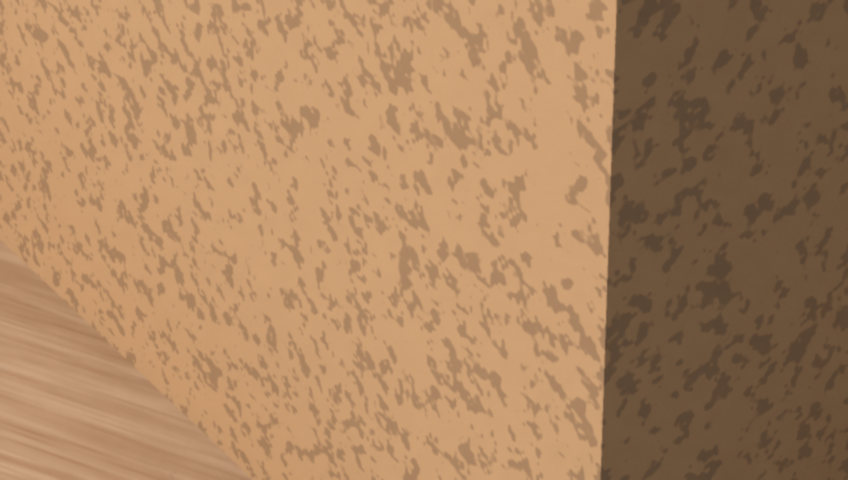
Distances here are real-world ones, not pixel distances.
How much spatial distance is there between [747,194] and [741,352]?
0.031 metres

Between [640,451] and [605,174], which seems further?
[640,451]

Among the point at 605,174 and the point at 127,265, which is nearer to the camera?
the point at 605,174

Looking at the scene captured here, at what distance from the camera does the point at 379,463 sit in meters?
0.430

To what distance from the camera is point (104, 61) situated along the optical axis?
468 millimetres

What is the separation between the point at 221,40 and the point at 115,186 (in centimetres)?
7.4

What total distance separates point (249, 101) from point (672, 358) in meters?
0.100

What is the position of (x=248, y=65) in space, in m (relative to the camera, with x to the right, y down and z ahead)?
(-0.031, -0.031, 0.417)

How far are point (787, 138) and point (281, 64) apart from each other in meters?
0.095

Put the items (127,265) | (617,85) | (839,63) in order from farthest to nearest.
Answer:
1. (127,265)
2. (839,63)
3. (617,85)

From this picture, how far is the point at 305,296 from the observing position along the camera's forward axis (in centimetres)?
43.1

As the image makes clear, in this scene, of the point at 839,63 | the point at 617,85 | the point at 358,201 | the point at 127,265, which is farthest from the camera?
the point at 127,265

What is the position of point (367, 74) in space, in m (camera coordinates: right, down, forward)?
(-0.009, -0.027, 0.383)

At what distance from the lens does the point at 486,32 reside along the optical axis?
349 mm

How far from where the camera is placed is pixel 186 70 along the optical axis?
0.438 metres

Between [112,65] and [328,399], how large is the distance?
82 mm

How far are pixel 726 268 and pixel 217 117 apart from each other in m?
0.114

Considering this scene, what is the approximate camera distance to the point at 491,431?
0.391 meters

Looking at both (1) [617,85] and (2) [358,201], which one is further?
(2) [358,201]

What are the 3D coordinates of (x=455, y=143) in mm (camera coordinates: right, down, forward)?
(5, -15, 368)

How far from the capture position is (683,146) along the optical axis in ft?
1.125

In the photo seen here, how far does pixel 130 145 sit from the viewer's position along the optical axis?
47.2 centimetres

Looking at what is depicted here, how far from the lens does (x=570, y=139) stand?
341 mm
